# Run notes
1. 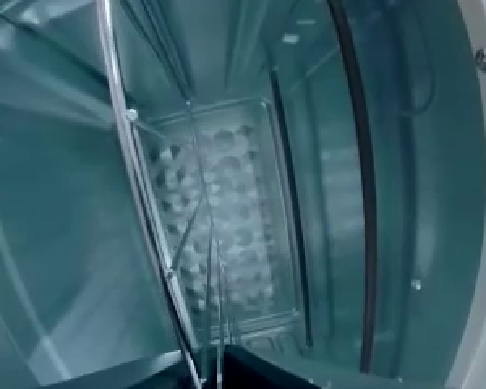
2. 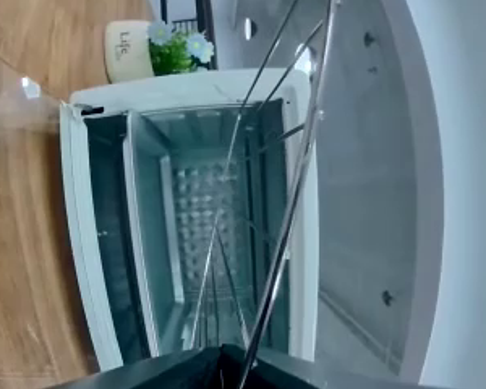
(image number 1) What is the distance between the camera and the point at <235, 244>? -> The point at <235, 244> has a depth from the camera of 30.4 cm.
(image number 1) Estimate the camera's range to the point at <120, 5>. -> The camera is separated from the point at <120, 5> by 9.9 cm.
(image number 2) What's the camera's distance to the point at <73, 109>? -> Measured from the camera, the point at <73, 109> is 21.2 cm away.
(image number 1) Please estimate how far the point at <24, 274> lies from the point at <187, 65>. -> The direct distance between the point at <24, 274> and the point at <187, 65> works out to 15.8 cm.
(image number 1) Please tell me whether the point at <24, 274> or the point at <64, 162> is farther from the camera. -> Comparing how far the point at <24, 274> and the point at <64, 162> are from the camera, the farther is the point at <64, 162>.
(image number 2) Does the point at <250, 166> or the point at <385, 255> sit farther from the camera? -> Of the point at <250, 166> and the point at <385, 255>, the one sitting further away is the point at <385, 255>.
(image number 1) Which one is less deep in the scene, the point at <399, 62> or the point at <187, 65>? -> Of the point at <399, 62> and the point at <187, 65>, the lower depth value goes to the point at <399, 62>.
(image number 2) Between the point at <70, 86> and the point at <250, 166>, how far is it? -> The Euclidean distance from the point at <250, 166> to the point at <70, 86> measures 30.3 cm.
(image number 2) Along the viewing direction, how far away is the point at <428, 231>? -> From the lens, the point at <428, 231> is about 133.6 cm away.
